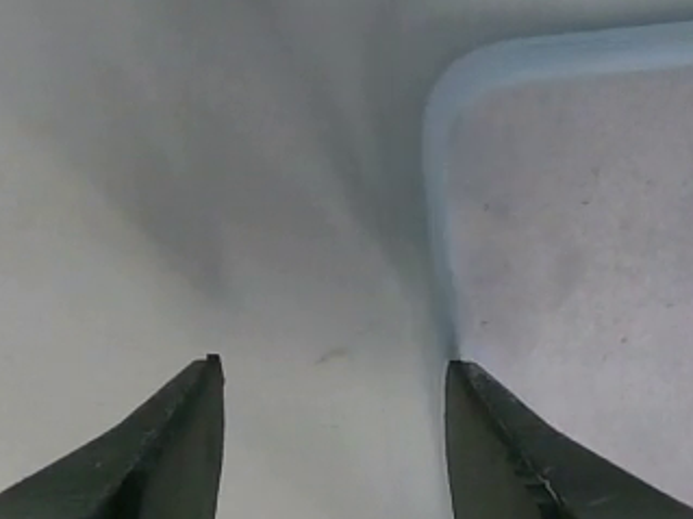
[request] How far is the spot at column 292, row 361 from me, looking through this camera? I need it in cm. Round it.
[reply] 17 cm
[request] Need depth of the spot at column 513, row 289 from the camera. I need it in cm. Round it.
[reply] 16 cm
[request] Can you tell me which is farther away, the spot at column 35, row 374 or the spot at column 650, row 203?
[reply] the spot at column 35, row 374
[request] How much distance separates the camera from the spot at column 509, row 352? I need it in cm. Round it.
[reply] 16 cm
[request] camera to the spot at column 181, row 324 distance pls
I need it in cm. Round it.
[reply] 17 cm
